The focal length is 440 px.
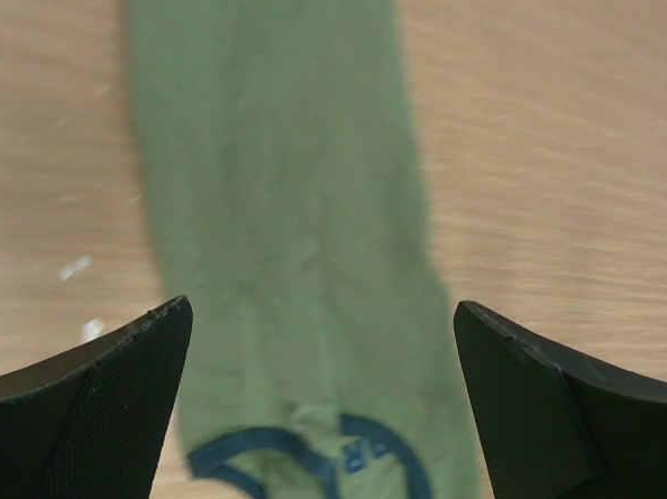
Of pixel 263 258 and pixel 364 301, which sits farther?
pixel 364 301

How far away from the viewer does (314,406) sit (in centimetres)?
35.1

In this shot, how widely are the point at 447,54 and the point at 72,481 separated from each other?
1.342ft

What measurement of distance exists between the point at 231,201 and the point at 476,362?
23.1 cm

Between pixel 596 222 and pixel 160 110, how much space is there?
1.503 feet

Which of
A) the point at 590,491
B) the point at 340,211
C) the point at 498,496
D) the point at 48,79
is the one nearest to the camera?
the point at 590,491

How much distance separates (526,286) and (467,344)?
343 millimetres

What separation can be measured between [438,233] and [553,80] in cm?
21.5

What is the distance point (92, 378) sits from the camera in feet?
0.285

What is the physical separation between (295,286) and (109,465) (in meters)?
0.248

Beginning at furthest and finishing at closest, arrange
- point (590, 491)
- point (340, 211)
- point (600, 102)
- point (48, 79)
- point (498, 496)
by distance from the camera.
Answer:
point (600, 102), point (340, 211), point (48, 79), point (498, 496), point (590, 491)

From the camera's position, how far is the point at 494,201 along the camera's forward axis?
423mm

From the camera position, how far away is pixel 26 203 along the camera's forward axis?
0.266 meters

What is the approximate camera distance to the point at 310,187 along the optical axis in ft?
1.124

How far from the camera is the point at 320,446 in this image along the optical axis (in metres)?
0.352

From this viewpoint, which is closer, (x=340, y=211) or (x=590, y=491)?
(x=590, y=491)

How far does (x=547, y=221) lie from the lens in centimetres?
45.4

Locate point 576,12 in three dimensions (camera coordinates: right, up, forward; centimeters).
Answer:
(25.7, 25.1, 46.2)

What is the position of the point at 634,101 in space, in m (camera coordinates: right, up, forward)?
(0.354, 0.174, 0.510)

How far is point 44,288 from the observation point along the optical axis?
0.271 metres

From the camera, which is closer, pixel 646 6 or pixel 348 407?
pixel 348 407

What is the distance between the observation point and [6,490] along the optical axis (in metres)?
0.064

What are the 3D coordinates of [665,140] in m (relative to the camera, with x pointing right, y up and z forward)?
(0.411, 0.135, 0.538)
